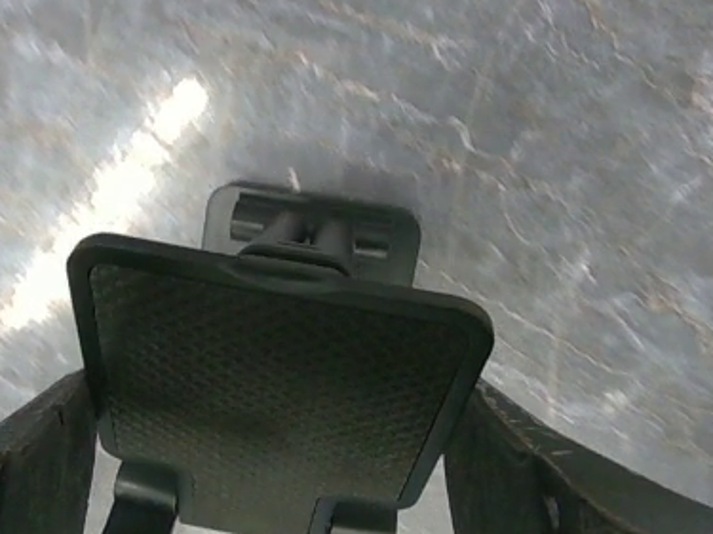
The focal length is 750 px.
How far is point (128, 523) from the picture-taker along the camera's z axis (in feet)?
0.49

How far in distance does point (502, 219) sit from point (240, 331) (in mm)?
150

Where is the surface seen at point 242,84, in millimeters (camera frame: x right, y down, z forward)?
(-38, -60, 244)

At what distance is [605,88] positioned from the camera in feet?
0.82

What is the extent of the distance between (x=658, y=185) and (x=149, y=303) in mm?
191

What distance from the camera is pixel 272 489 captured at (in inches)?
5.95

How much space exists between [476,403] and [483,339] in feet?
0.05

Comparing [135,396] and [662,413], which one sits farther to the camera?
[662,413]

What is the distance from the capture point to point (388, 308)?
0.12 meters

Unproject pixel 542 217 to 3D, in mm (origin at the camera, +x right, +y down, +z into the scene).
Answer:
(61, -16, 255)

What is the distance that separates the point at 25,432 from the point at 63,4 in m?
0.18

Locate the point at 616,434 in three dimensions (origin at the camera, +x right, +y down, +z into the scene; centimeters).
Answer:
(9.1, 5.9, 26.9)

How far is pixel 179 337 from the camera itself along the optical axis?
126 mm

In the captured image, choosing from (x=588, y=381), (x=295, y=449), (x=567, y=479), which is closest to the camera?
(x=567, y=479)

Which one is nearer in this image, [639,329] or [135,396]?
[135,396]

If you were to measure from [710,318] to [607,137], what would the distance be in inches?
2.81

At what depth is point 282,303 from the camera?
11.9 centimetres

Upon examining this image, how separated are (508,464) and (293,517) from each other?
6.5cm

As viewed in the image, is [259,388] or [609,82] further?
[609,82]

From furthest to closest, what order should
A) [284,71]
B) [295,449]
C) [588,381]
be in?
1. [588,381]
2. [284,71]
3. [295,449]

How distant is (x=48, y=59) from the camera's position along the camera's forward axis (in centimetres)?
24.0

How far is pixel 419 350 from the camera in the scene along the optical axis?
12.3cm

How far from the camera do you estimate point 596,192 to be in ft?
0.83
